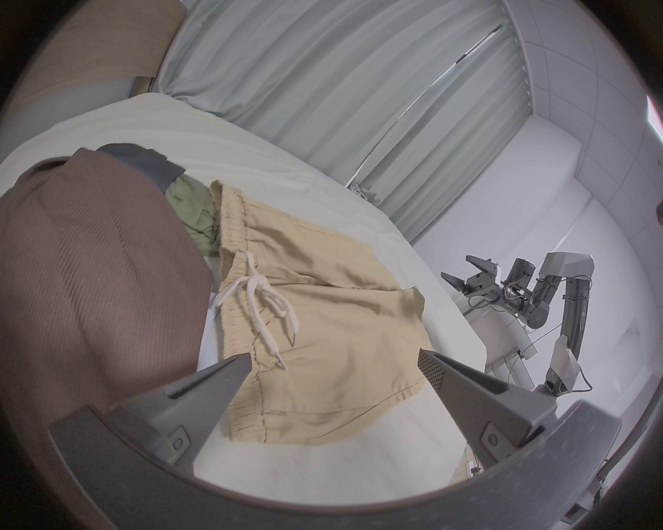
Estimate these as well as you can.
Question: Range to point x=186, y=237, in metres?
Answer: 0.16 m

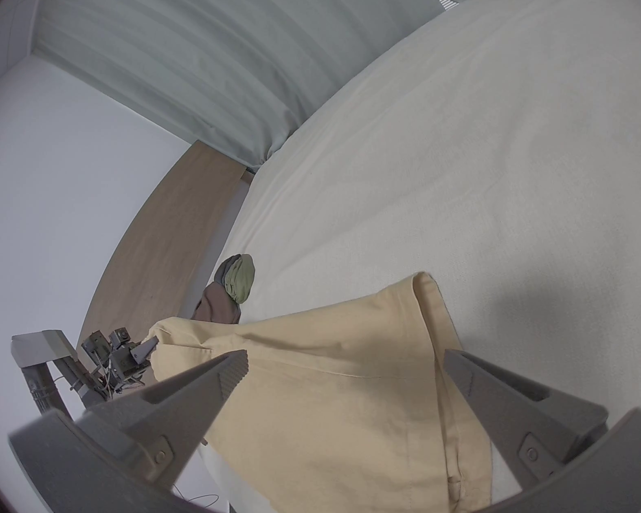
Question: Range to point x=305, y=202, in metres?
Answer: 0.45 m

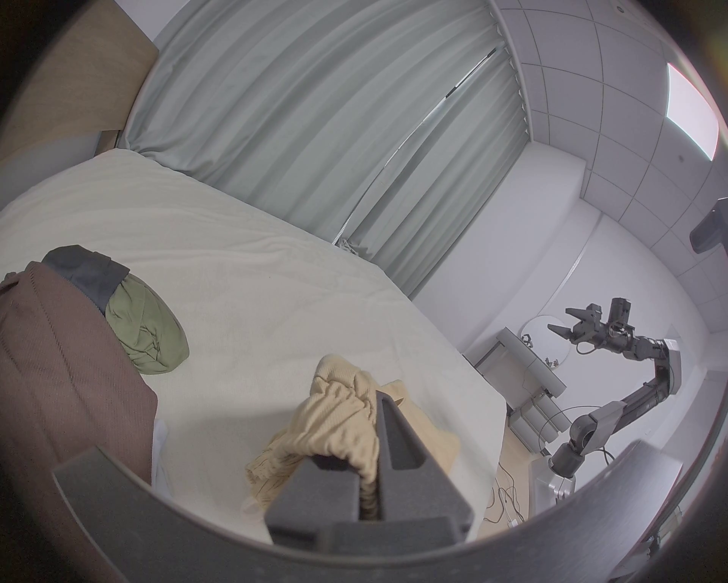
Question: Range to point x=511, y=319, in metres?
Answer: 2.08 m

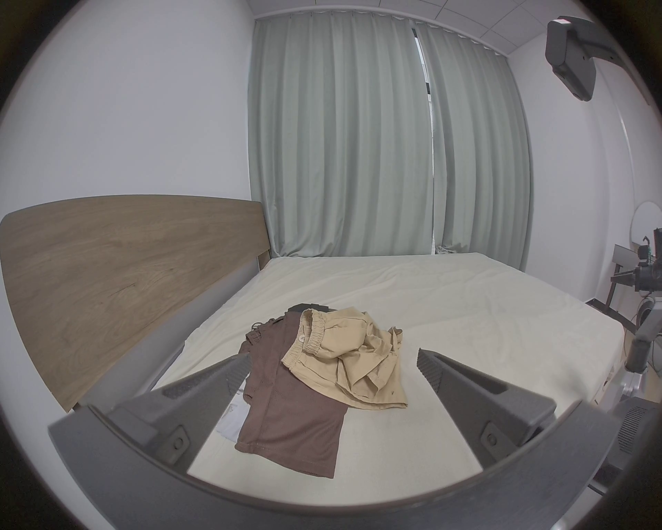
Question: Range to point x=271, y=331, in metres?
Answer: 0.46 m

